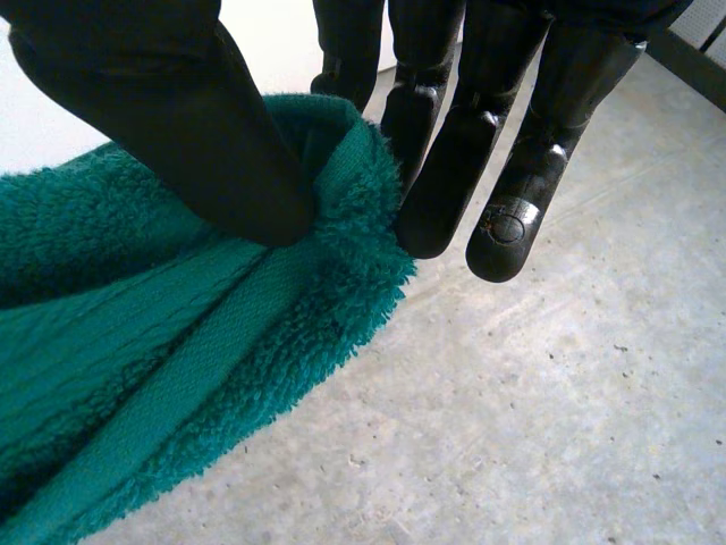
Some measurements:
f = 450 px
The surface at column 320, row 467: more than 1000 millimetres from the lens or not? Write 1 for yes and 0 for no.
0
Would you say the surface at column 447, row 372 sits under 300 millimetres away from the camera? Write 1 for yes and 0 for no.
0
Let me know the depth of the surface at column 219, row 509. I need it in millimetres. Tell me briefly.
About 663 millimetres from the camera.
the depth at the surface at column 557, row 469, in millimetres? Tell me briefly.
Its depth is about 713 millimetres.
